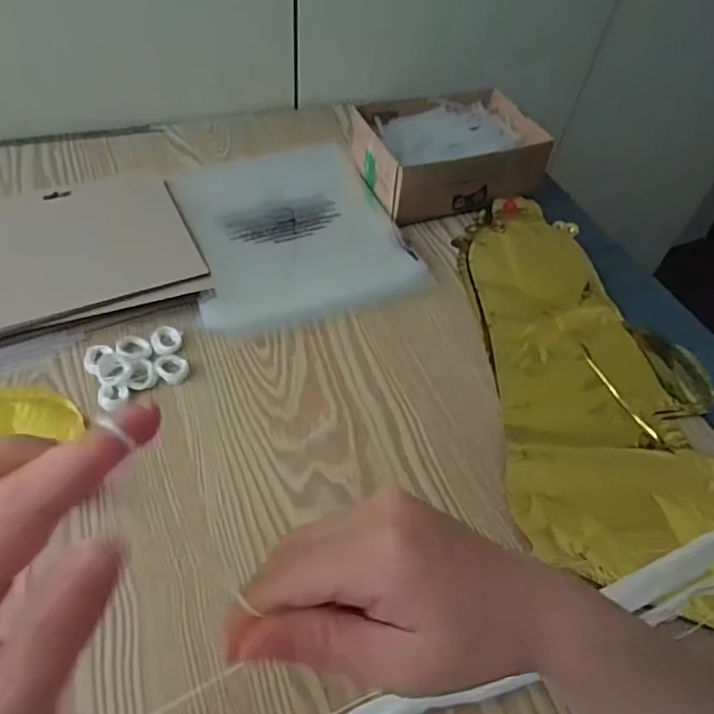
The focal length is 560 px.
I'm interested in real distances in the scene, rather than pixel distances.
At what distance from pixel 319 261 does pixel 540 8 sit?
2.103 ft

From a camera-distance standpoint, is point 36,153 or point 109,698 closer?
point 109,698

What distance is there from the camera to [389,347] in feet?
1.607

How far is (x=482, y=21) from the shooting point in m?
0.915

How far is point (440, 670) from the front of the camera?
0.178m

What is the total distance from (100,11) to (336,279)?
0.440 meters

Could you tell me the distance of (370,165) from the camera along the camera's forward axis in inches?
23.44

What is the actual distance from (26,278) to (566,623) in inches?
19.39

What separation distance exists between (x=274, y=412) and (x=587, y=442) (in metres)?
0.251

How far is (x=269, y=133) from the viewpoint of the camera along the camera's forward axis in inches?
27.15

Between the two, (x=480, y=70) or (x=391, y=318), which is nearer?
(x=391, y=318)

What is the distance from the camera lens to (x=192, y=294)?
19.62 inches

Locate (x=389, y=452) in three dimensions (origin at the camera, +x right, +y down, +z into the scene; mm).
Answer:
(25, 73, 426)

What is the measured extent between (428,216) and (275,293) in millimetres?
188

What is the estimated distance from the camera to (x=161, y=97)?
2.327ft

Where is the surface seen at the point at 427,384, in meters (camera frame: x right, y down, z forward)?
(0.059, 0.023, 0.467)

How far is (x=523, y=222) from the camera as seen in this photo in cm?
60.2

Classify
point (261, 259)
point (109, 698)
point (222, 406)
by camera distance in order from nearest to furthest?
point (109, 698), point (222, 406), point (261, 259)

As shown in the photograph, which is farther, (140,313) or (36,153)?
(36,153)

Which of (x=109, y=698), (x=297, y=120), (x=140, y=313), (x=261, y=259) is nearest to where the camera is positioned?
(x=109, y=698)

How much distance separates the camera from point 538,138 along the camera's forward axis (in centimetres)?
61.1

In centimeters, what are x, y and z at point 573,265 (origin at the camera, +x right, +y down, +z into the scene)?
(21.7, -9.2, 56.4)

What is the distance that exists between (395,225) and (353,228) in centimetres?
4.3
